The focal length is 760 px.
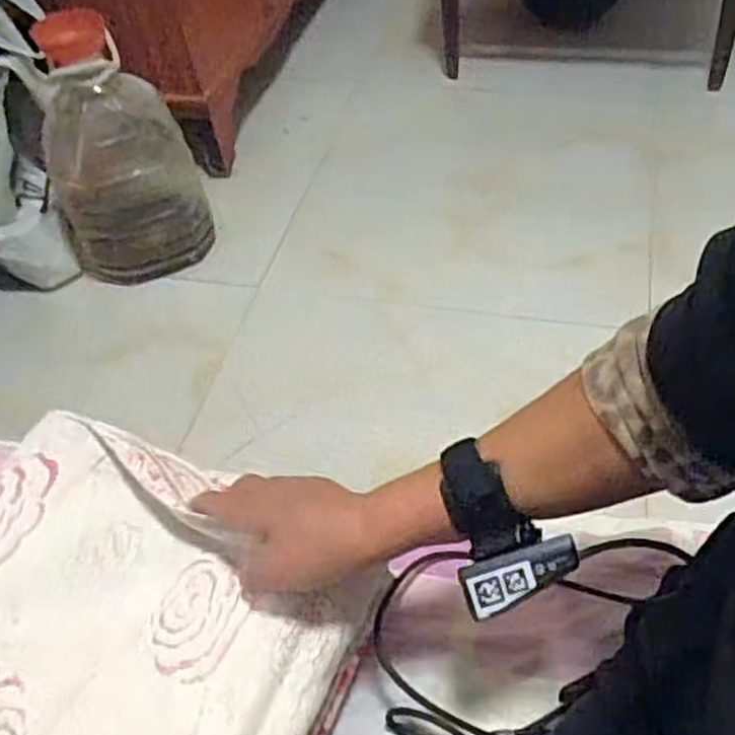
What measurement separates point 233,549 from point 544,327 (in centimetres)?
95.5

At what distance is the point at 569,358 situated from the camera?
53.43 inches

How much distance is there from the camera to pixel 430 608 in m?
0.579

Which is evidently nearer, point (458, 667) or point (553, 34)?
point (458, 667)

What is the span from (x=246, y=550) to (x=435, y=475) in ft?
0.565

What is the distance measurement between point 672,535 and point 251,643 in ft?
1.075

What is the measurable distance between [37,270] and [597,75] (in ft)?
4.892

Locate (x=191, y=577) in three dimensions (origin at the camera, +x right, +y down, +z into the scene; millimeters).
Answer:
(-119, 143, 548)

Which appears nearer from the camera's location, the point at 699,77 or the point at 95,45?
the point at 95,45

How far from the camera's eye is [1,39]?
1.335 meters

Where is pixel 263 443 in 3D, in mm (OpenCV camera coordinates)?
(-178, 129, 1352)

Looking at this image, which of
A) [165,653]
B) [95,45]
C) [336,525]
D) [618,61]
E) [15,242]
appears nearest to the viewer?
[336,525]

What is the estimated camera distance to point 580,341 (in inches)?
53.50

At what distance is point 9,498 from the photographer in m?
0.586

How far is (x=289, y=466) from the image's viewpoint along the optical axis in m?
1.348

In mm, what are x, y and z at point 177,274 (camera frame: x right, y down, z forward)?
(-387, -195, 1597)

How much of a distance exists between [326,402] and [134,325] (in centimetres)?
49.4

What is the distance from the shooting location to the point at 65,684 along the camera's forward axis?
51.4 centimetres

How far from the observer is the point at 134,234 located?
153.6 cm

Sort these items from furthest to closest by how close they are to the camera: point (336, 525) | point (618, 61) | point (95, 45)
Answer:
1. point (618, 61)
2. point (95, 45)
3. point (336, 525)

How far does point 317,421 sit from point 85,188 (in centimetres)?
62.0

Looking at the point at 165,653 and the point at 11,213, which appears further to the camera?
the point at 11,213

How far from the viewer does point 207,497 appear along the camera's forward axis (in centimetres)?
52.8
